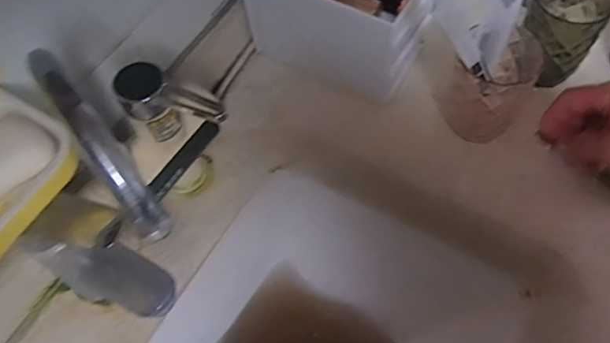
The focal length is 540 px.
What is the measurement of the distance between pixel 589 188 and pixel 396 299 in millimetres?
227

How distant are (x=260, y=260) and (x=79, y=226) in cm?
29.7

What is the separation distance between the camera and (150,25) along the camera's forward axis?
510 mm

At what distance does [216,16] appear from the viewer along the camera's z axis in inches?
22.83

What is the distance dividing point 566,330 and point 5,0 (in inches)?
20.17

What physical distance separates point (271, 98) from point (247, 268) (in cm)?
19.8

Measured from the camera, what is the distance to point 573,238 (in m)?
0.494

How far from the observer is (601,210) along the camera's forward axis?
50.5 centimetres

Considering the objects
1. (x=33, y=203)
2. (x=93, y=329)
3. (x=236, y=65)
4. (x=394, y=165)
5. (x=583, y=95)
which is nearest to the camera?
(x=33, y=203)

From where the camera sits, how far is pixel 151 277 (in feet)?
1.246

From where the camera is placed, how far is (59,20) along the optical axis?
425mm

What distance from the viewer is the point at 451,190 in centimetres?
53.0

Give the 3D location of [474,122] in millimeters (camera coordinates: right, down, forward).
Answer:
(162, -47, 511)

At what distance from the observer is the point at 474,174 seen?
0.536m

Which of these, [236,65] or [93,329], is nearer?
[93,329]

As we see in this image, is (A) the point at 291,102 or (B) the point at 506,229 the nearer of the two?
(B) the point at 506,229

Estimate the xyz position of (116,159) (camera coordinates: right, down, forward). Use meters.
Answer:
(-0.096, -0.006, 0.277)

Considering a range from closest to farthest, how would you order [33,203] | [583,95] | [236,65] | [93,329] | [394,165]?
[33,203]
[583,95]
[93,329]
[394,165]
[236,65]

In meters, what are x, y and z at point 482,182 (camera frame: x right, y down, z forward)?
(0.176, 0.011, 0.529)

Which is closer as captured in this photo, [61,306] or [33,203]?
[33,203]

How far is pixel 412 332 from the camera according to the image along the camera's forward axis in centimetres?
57.5

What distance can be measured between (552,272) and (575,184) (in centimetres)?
9.6

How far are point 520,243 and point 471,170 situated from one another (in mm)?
85
